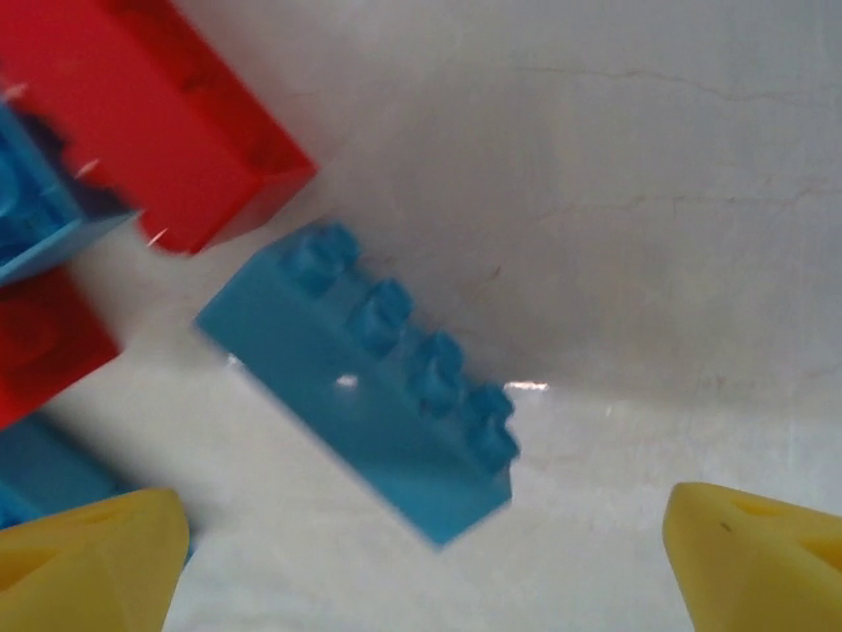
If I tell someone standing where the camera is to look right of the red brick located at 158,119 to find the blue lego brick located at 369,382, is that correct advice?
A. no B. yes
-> B.
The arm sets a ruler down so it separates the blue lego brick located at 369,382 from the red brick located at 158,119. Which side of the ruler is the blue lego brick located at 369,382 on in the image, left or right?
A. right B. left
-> A.
